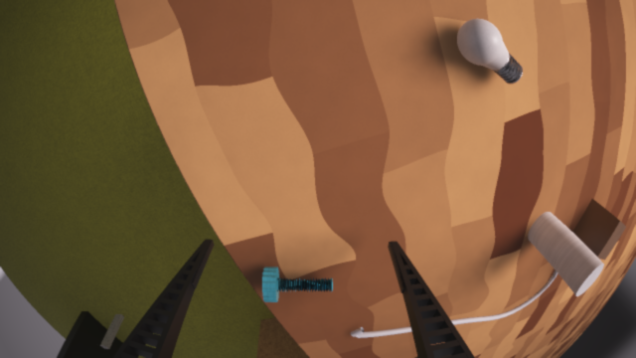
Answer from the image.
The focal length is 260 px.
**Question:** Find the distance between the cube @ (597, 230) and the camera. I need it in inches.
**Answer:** 5.9 inches.

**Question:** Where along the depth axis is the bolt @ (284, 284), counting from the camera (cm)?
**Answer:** 15.6 centimetres.

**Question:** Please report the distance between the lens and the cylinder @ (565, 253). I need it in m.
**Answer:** 0.128 metres.

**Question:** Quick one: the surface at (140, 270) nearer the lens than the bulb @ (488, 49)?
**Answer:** Nope.

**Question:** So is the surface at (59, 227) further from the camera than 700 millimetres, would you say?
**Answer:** Yep.

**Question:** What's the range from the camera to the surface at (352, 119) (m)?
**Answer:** 0.126 metres.

